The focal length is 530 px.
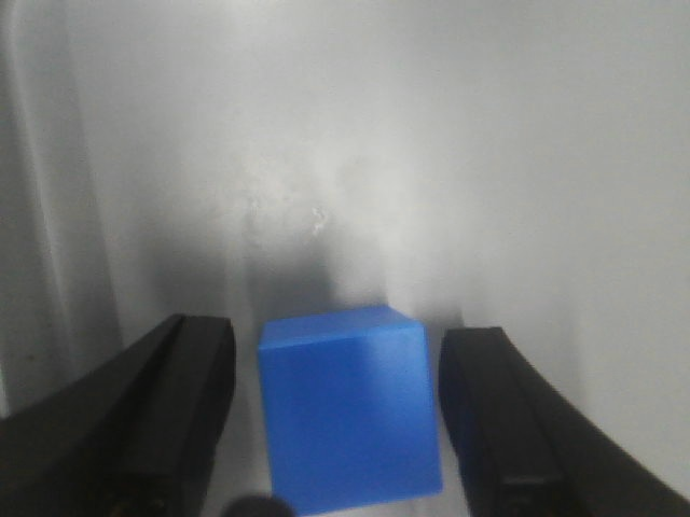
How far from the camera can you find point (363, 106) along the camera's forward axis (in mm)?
140

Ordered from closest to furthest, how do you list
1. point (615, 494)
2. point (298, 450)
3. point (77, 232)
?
point (615, 494) < point (298, 450) < point (77, 232)

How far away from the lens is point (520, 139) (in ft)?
0.470

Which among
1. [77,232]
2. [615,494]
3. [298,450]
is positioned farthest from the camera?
[77,232]

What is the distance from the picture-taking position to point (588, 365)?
5.86 inches

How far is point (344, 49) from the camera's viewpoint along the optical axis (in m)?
0.141

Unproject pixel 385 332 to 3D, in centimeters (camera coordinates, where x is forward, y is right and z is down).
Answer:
(11.0, 1.1, 2.1)

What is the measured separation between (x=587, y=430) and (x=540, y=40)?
0.338 ft

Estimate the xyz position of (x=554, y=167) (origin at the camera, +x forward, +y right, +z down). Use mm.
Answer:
(145, 59, -17)

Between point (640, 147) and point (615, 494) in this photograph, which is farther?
point (640, 147)

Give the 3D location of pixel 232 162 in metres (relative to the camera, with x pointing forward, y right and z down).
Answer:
(0.137, -0.026, -0.017)

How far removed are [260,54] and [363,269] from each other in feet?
0.202

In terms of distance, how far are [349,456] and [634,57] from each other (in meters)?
0.129

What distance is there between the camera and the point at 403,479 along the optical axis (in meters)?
0.108

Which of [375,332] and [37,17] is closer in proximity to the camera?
[375,332]

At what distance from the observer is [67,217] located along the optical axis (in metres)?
0.131

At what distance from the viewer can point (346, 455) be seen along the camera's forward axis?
10.7cm

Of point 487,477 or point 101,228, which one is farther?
point 101,228

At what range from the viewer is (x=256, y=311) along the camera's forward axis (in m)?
0.138

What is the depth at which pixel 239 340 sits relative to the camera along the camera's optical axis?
0.137m

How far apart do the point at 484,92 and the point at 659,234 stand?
65 mm

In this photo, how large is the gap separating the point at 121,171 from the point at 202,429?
71 mm

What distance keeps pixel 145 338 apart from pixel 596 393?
121 mm
